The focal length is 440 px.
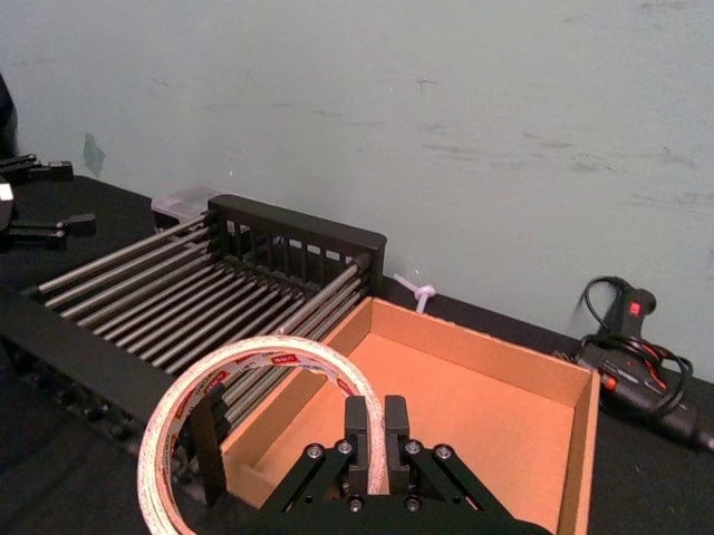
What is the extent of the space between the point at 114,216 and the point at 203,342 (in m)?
0.38

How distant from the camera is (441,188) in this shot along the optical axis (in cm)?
45.6

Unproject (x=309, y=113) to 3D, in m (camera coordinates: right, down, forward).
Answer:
(-0.057, -0.185, 0.503)

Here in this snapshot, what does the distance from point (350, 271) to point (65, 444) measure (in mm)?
246

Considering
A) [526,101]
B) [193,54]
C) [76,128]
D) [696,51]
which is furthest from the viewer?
[76,128]

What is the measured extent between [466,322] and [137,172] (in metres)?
0.59

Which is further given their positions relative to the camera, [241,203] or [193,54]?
[193,54]

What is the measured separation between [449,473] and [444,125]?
35.5 centimetres

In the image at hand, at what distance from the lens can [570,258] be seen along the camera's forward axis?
0.42 m

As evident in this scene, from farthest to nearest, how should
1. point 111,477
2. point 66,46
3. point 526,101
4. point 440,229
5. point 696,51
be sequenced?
point 66,46
point 440,229
point 526,101
point 696,51
point 111,477

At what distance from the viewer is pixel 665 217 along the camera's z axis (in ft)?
1.19

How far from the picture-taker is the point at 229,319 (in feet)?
1.39

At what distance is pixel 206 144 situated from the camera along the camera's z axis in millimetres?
612

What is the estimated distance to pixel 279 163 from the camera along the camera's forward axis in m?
0.56

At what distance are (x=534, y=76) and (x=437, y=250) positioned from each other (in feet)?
0.64

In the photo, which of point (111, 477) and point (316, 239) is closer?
point (111, 477)

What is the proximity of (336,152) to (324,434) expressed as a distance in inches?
12.49

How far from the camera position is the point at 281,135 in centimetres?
53.9

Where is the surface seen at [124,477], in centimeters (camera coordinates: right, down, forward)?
(-15.5, 13.4, 28.6)

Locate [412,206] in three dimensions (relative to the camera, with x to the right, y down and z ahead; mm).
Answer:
(58, -74, 483)

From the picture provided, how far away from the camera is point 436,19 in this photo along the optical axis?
1.286 feet

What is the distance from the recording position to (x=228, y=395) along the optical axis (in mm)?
269

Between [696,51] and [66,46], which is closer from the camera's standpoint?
[696,51]
